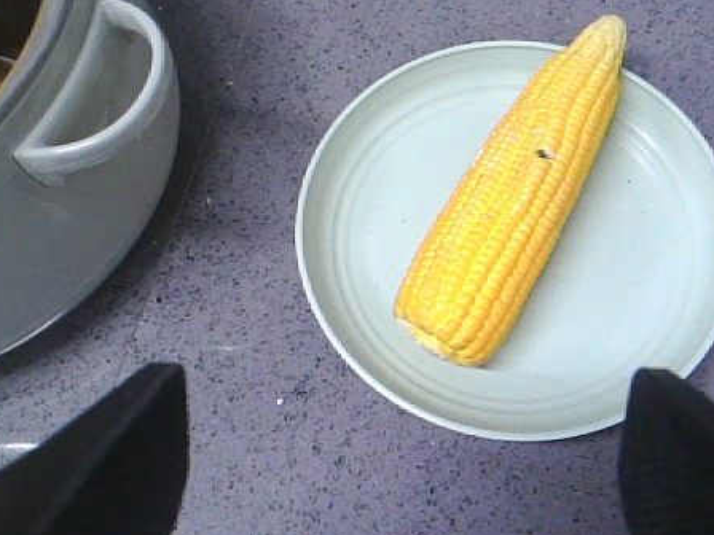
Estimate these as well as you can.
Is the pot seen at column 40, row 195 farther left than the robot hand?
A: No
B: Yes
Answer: B
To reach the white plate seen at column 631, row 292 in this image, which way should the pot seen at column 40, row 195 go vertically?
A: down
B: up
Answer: A
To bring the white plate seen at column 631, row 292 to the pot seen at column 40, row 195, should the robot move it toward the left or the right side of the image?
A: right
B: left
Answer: B
